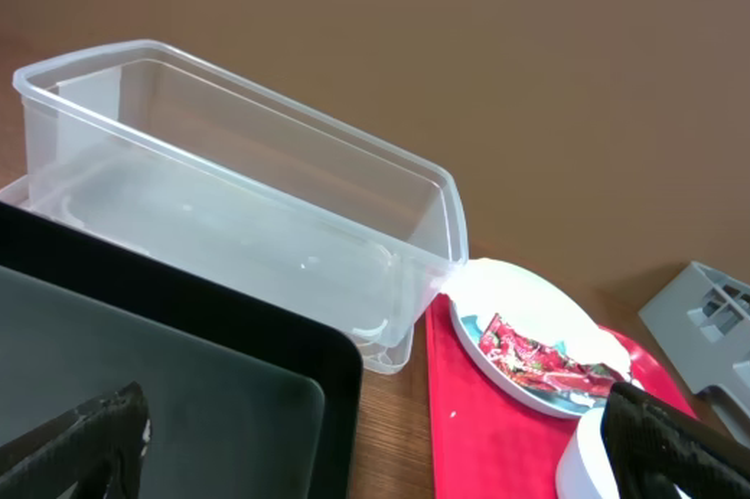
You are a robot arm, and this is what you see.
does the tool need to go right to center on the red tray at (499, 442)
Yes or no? yes
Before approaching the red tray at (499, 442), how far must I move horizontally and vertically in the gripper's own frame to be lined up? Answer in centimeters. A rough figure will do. right by 9 cm and down by 21 cm
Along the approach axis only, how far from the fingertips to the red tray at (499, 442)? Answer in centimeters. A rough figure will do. 17 cm
